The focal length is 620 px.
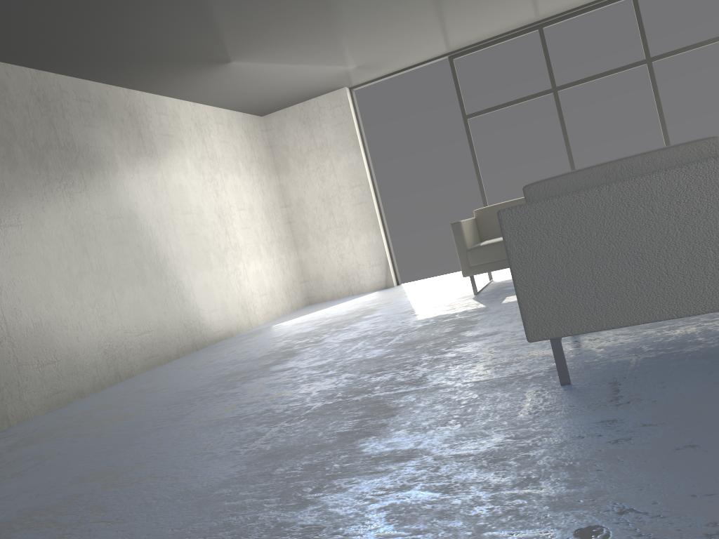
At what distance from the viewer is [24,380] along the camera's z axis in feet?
13.6

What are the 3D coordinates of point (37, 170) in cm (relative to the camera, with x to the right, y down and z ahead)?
(-237, -73, 459)

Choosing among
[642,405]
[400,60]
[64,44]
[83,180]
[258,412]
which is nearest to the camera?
[642,405]

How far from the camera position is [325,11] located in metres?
5.05

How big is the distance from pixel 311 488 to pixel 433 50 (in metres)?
6.16

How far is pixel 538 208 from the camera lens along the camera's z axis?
1933 millimetres

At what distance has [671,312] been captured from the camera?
1.84m

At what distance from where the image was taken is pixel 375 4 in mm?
5156

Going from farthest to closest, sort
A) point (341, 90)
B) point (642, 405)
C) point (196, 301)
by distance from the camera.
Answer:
point (341, 90) → point (196, 301) → point (642, 405)

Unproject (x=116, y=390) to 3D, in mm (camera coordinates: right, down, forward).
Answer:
(-1749, 871, 4475)

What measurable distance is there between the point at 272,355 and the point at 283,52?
2.99m

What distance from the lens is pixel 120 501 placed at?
1.92 metres

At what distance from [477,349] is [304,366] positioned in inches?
43.3

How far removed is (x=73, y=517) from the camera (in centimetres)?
188

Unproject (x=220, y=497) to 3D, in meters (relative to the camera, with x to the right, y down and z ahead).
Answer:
(-0.39, 0.64, 1.74)

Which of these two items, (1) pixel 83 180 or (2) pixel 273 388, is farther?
(1) pixel 83 180

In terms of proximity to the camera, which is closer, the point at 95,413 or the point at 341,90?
the point at 95,413

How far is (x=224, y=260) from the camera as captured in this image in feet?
21.4

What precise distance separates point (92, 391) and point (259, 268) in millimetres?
2814

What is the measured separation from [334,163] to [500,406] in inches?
239

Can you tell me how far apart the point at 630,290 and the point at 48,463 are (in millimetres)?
2433

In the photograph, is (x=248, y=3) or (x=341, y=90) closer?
(x=248, y=3)

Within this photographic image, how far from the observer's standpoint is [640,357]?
2085 mm
